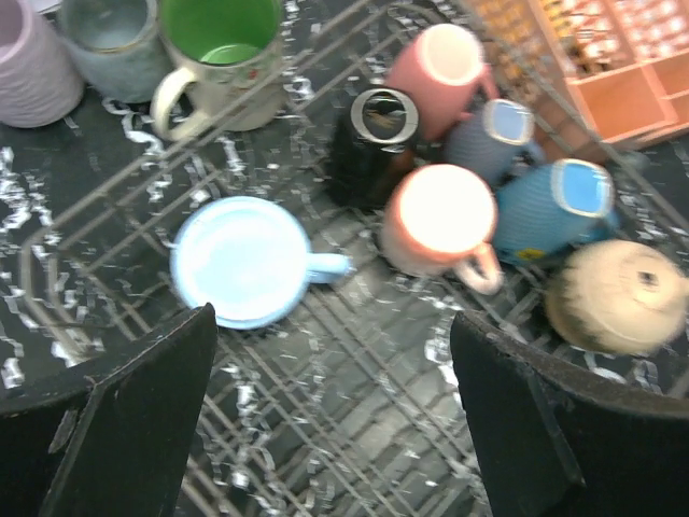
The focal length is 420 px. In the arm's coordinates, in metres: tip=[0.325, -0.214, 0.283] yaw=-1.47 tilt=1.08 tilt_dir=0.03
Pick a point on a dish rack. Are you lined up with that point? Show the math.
Dish rack: pixel (334, 415)
Spot straight below the gripper: (303, 336)
Error right in the image ~ 0.030 m
Error up in the image ~ -0.072 m
Image right, in the arm's axes = (cos(yaw), sin(yaw)) = (cos(-1.47), sin(-1.47)) = (0.101, -0.995)
Image up, in the arm's axes = (-sin(yaw), cos(yaw)) = (0.995, 0.101)
Move = error right * image right + error up * image up = 0.030 * (0.101, -0.995) + (-0.072) * (0.995, 0.101) = (-0.069, -0.037) m
Goal = tip + move = (0.325, -0.214) + (-0.069, -0.037) = (0.256, -0.251) m
Distance to move = sqrt((-0.069)**2 + (-0.037)**2) = 0.078 m
Lined up (within 0.02 m)? 0.078 >= 0.02, so no
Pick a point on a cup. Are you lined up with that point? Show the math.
Cup: pixel (441, 212)
Spot straight below the gripper: (303, 336)
Error right in the image ~ 0.104 m
Error up in the image ~ 0.095 m
Image right, in the arm's axes = (cos(yaw), sin(yaw)) = (cos(-1.47), sin(-1.47)) = (0.101, -0.995)
Image up, in the arm's axes = (-sin(yaw), cos(yaw)) = (0.995, 0.101)
Move = error right * image right + error up * image up = 0.104 * (0.101, -0.995) + 0.095 * (0.995, 0.101) = (0.105, -0.094) m
Goal = tip + move = (0.325, -0.214) + (0.105, -0.094) = (0.430, -0.308) m
Distance to move = sqrt(0.105**2 + (-0.094)**2) = 0.141 m
Lined up (within 0.02 m)? 0.141 >= 0.02, so no
